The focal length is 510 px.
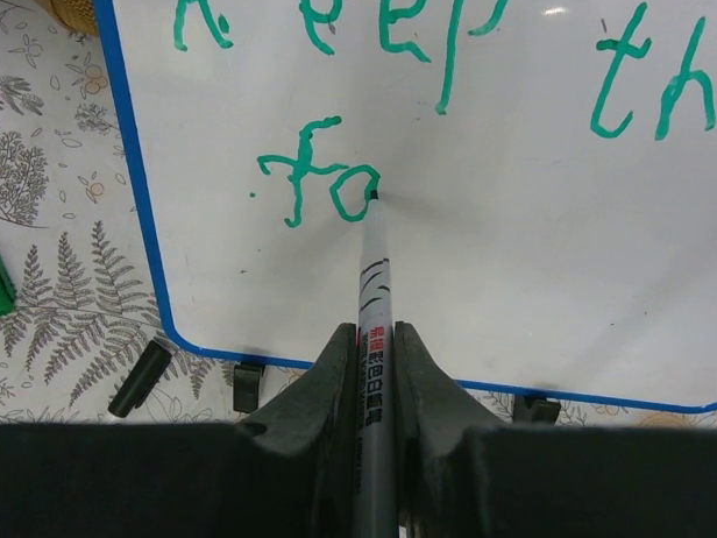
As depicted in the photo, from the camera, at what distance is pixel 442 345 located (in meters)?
0.238

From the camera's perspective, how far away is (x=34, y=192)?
0.956ft

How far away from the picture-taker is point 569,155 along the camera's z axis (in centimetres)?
17.6

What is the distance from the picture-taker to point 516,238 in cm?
20.0

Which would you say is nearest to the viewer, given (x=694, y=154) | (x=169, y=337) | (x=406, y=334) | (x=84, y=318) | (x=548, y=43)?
(x=406, y=334)

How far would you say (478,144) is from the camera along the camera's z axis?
0.174 metres

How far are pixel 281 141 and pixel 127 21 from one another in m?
0.060

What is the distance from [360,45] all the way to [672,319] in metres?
0.184

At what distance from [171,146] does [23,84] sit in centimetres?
18.0

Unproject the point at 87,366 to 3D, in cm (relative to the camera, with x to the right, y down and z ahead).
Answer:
(-14.7, 5.3, 27.8)

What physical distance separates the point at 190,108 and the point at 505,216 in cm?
12.2

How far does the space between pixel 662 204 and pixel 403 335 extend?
4.99 inches

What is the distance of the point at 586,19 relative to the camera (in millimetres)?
146

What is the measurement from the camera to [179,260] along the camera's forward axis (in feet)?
0.736

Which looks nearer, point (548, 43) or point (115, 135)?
point (548, 43)

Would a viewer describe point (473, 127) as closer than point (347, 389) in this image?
No

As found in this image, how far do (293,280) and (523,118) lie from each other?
115 millimetres

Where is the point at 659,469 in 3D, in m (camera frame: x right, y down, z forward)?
(0.019, 0.013, 0.030)

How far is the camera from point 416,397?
0.088m

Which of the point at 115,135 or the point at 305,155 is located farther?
the point at 115,135

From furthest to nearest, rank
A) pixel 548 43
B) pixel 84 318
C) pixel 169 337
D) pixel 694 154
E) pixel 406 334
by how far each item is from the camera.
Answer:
pixel 84 318 → pixel 169 337 → pixel 694 154 → pixel 548 43 → pixel 406 334

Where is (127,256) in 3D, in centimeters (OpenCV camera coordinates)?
(-12.9, -0.7, 28.8)

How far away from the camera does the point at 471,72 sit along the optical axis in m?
0.158
